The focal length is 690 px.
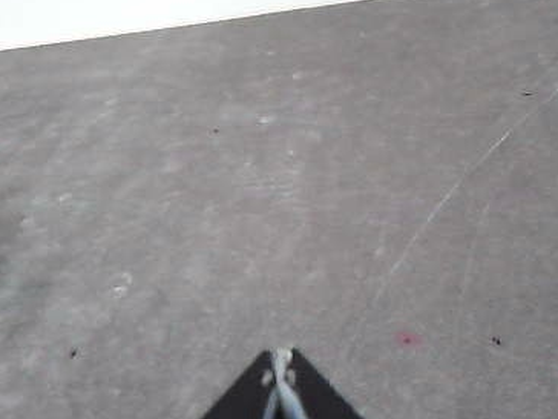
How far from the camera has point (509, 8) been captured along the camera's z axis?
2.099ft

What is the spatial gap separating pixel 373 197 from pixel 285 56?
0.270 meters

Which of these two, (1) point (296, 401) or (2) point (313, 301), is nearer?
(1) point (296, 401)

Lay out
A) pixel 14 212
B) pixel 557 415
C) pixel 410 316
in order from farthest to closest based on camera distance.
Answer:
pixel 14 212
pixel 410 316
pixel 557 415

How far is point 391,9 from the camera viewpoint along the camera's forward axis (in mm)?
699

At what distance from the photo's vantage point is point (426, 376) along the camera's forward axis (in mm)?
280

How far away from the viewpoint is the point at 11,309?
1.212 feet

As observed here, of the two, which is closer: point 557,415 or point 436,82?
point 557,415

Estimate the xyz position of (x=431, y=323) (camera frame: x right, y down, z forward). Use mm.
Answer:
(68, 51, 306)

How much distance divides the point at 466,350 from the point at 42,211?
294mm

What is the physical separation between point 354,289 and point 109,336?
12.2 centimetres

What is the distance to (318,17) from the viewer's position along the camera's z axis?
28.33 inches

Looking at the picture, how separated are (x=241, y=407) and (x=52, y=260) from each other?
0.327 metres

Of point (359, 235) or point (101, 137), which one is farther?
point (101, 137)

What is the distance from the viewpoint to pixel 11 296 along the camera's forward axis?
37.8cm

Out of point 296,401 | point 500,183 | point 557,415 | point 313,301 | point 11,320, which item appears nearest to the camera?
point 296,401

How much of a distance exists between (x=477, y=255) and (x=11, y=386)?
9.07 inches

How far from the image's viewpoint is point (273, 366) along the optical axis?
0.394 ft

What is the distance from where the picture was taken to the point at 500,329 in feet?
0.969

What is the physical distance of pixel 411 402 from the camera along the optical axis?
10.62 inches

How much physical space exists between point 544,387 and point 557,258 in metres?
0.083

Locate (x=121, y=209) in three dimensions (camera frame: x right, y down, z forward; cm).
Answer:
(-10.0, 0.0, 44.1)

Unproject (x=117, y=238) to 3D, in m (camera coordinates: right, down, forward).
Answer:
(-0.097, 0.017, 0.412)
